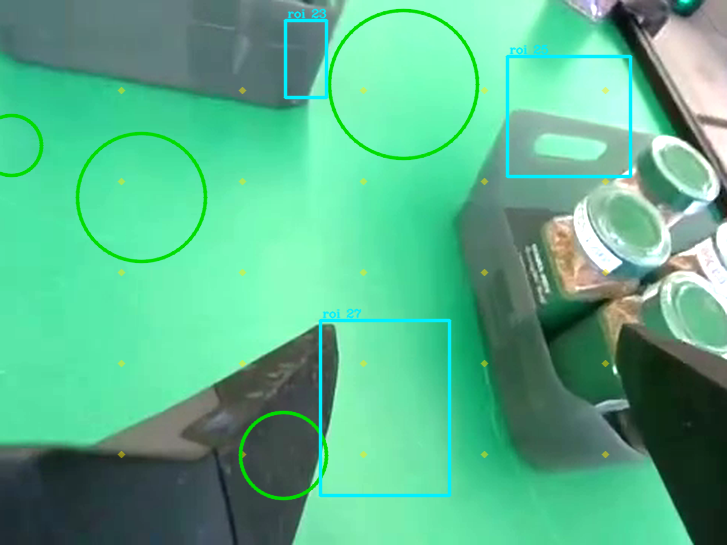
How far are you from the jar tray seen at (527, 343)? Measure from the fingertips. 5.9 inches
